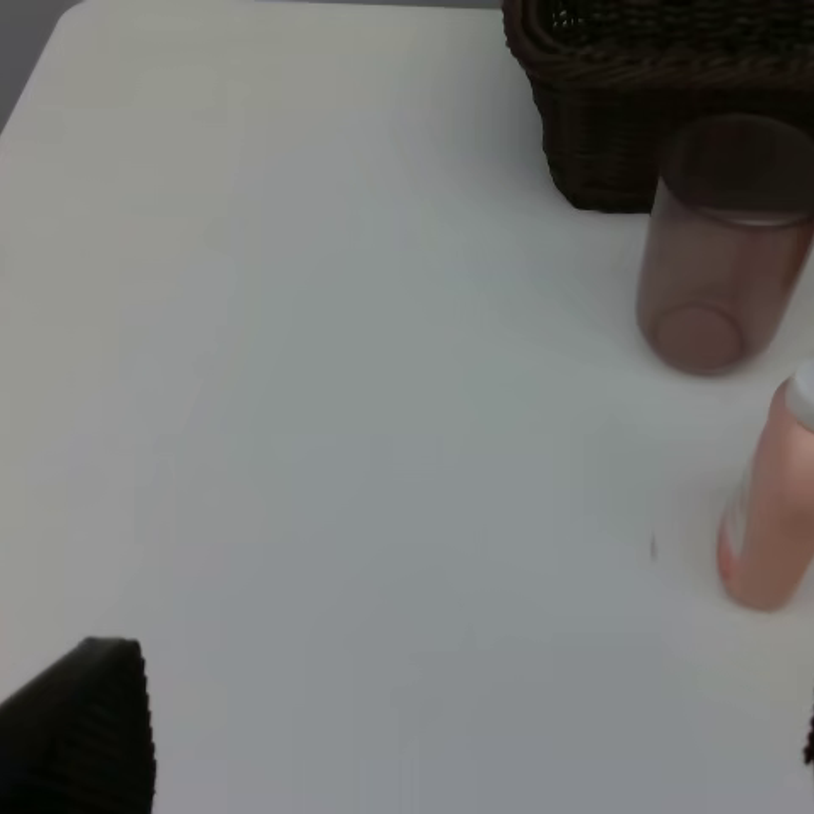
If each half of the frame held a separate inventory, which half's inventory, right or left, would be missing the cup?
Left
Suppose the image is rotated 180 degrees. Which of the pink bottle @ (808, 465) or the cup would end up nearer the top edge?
The pink bottle
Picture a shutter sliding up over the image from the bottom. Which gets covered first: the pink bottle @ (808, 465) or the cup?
The pink bottle
